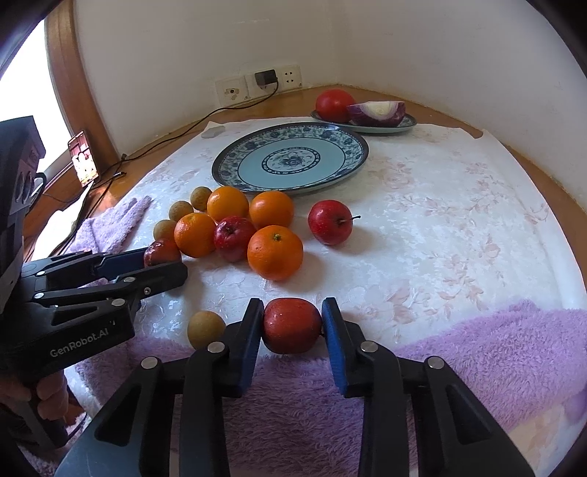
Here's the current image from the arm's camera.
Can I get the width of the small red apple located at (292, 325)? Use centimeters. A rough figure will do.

roughly 3 cm

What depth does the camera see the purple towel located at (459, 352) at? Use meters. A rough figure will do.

roughly 0.09 m

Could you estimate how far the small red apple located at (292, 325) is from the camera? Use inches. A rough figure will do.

roughly 4 in

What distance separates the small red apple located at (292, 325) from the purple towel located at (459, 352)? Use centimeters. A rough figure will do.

roughly 10 cm

